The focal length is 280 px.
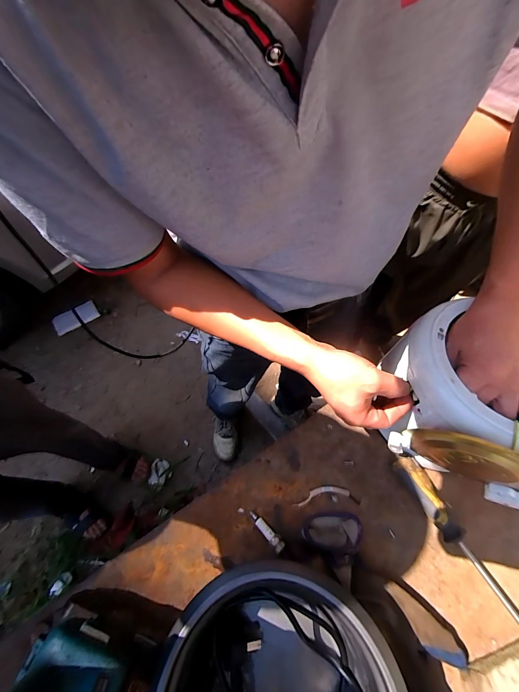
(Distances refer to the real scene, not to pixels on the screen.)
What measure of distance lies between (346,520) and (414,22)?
0.447 metres

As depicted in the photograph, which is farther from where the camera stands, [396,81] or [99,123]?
[396,81]

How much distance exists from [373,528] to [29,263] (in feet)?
5.029

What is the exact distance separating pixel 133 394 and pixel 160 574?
1109mm

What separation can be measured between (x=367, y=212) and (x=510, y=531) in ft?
1.414

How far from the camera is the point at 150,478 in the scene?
1110mm

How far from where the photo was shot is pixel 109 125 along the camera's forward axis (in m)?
0.174

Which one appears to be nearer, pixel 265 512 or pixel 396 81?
pixel 396 81

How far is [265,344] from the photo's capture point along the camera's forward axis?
31.6 cm

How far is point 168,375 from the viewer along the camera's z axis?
53.81 inches

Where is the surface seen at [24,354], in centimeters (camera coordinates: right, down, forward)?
(-106.8, 3.7, 129.2)

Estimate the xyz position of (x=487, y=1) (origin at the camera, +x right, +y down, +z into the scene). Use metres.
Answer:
(0.139, -0.210, 0.173)

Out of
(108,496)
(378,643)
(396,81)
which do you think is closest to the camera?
(396,81)

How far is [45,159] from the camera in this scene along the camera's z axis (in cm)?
19.3

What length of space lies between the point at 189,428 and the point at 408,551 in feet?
3.384

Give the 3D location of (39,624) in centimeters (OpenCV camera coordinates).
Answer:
(-22.7, 28.8, 29.4)

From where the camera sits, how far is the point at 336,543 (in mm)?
326

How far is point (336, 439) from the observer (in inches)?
15.94

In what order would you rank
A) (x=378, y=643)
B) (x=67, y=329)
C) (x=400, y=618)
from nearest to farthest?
(x=378, y=643), (x=400, y=618), (x=67, y=329)

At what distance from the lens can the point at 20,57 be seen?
0.469 ft

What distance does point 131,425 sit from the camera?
1.225 meters

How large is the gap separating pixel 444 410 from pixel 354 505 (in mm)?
170

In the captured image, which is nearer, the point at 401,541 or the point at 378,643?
the point at 378,643
